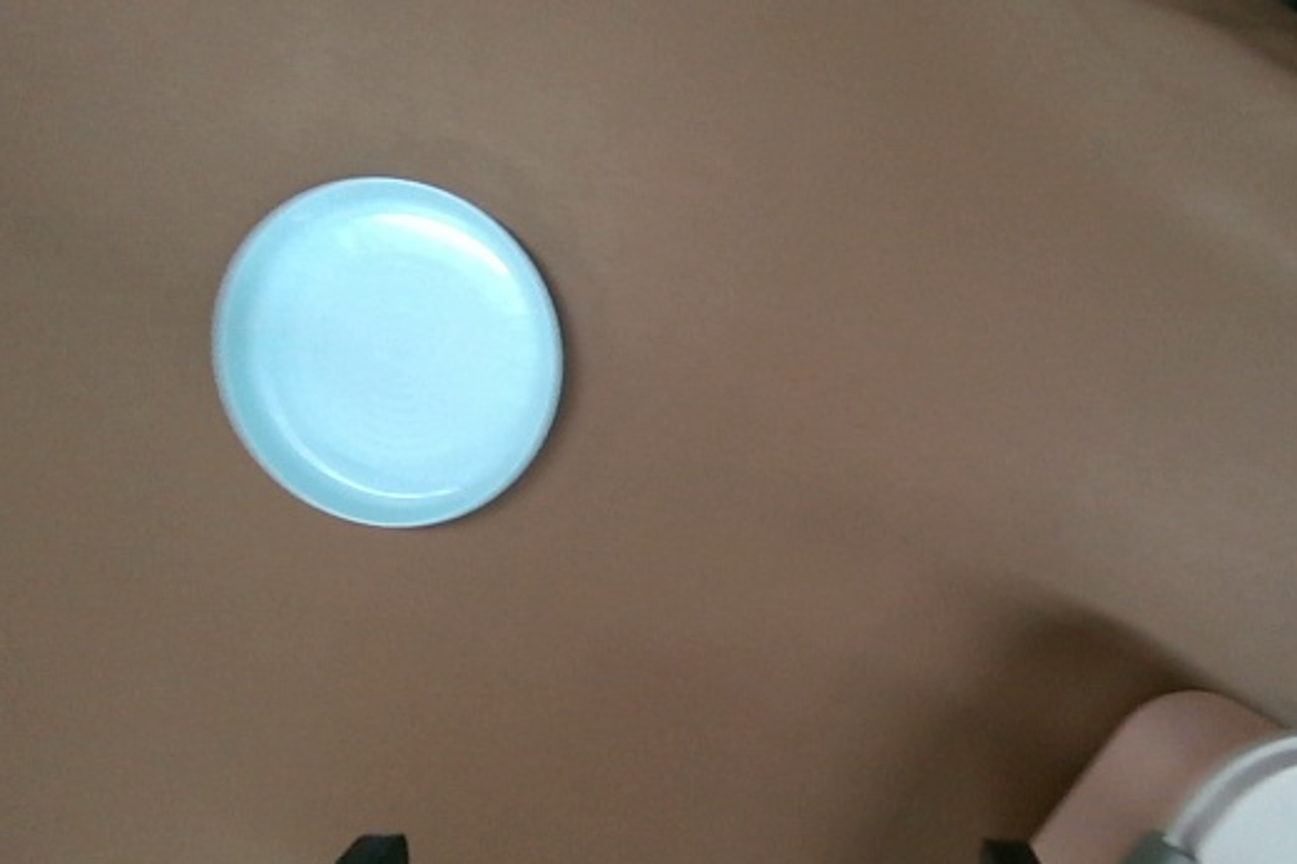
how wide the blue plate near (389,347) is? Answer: About 18.9 cm
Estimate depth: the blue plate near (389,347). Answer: About 52.7 cm
